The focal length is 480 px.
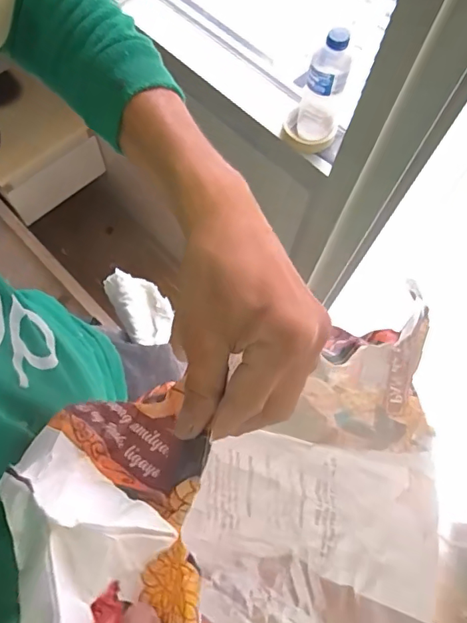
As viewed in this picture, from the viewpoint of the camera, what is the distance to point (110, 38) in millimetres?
271

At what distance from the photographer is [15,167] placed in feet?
5.22

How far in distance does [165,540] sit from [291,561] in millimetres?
126

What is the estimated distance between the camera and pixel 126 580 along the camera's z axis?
9.44 inches

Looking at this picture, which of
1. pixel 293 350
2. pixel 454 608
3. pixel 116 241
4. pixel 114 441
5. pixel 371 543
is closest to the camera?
pixel 293 350

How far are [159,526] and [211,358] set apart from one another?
83mm

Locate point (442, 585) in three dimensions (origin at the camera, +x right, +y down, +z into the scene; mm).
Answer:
(612, 802, 1560)

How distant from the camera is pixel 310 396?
38.0 cm

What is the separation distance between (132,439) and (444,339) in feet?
5.20

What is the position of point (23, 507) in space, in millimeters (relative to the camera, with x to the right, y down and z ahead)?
(-103, 93, 237)

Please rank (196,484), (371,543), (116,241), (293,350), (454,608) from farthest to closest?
(116,241) → (454,608) → (371,543) → (196,484) → (293,350)

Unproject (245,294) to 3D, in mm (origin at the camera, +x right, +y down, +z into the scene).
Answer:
(5, -9, 227)

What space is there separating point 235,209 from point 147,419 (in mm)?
131

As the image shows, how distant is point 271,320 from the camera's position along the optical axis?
223 millimetres

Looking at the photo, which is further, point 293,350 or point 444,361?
point 444,361

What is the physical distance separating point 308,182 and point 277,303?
754 millimetres

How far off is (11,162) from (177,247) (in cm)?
68.2

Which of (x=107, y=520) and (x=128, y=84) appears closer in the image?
(x=107, y=520)

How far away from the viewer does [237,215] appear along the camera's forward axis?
0.785ft

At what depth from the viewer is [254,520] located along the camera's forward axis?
0.35 meters

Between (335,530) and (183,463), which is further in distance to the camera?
(335,530)

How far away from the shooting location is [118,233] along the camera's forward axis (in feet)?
6.22

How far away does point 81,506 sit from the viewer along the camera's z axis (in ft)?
0.77
